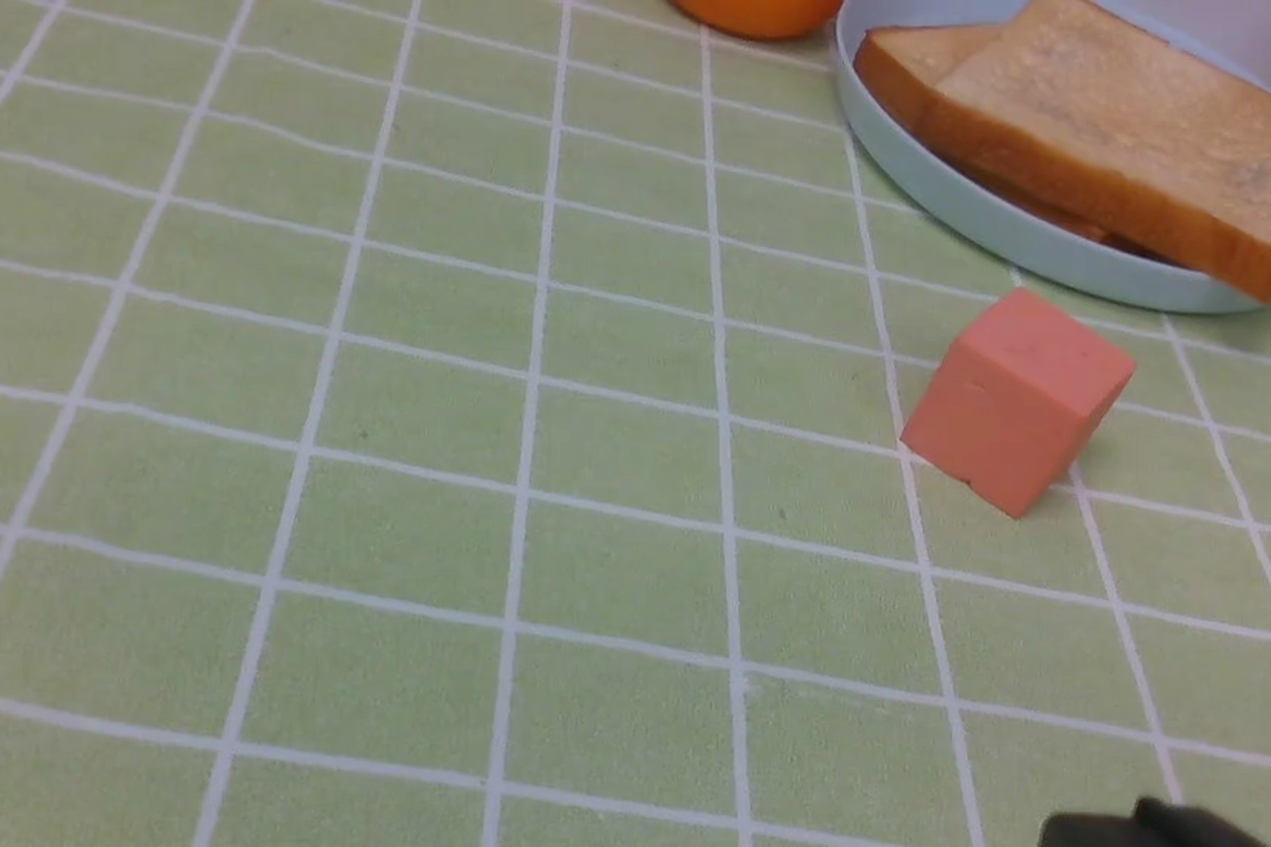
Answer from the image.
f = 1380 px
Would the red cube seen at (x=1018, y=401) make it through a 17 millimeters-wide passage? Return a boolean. False
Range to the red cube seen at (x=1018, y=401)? About 12.4 inches
